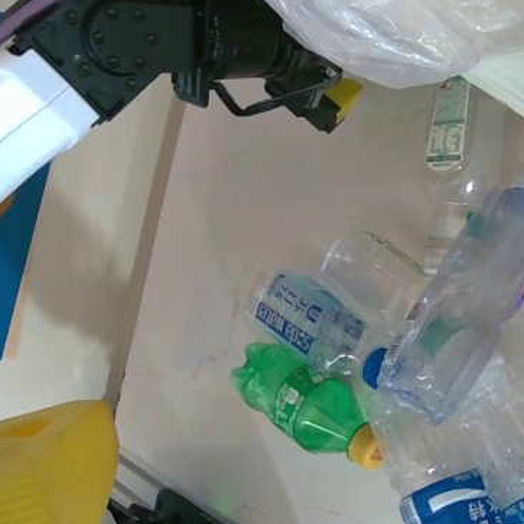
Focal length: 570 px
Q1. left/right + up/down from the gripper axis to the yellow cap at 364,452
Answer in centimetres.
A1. right: 1.4 centimetres, down: 26.5 centimetres

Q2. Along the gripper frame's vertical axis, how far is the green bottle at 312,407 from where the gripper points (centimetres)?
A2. down: 25.5 centimetres

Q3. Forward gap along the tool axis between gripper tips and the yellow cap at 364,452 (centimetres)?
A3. 23.1 centimetres

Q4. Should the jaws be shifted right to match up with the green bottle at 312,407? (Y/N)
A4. N

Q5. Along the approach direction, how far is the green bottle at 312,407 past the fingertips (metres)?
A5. 0.266 metres

